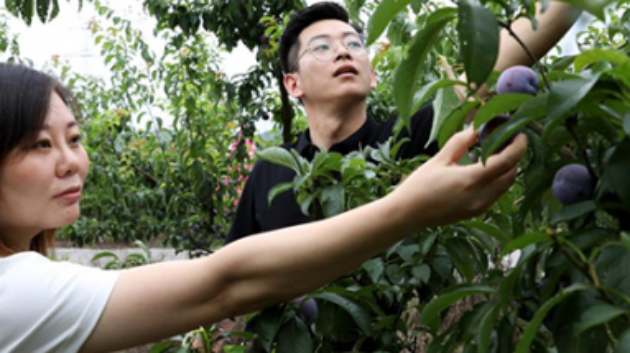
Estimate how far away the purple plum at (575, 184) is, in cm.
76.0
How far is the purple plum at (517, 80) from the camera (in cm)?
80.0
